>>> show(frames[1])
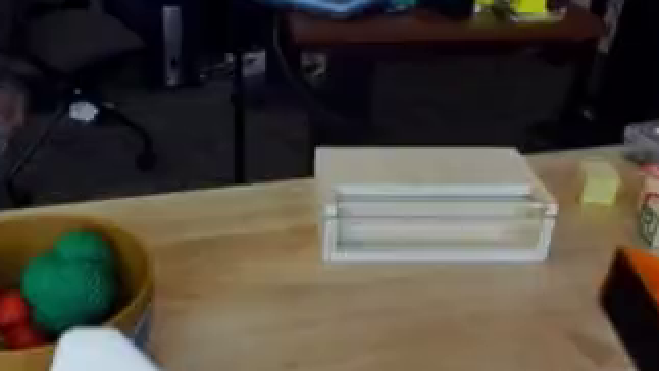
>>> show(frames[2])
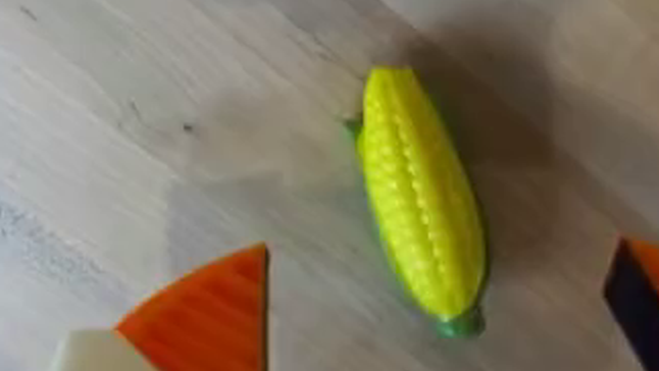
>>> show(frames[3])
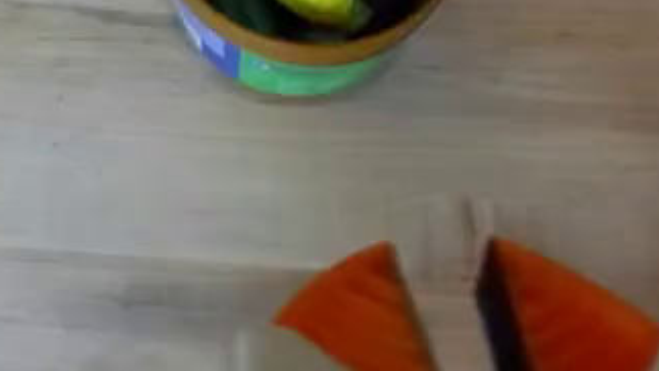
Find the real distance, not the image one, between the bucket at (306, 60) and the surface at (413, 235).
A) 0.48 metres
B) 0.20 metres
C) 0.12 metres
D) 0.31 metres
C)
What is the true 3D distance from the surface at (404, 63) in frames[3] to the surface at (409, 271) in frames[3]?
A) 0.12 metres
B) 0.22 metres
A)
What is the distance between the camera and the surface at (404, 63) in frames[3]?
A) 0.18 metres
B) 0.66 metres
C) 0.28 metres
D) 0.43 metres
D)
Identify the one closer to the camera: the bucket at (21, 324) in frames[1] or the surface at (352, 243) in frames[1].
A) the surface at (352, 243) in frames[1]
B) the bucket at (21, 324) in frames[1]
B)
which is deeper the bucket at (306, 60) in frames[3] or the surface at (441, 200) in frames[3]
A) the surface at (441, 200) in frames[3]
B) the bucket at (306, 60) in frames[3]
A)
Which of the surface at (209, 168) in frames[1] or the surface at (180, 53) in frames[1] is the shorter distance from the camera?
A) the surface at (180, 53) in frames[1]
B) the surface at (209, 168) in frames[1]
B)
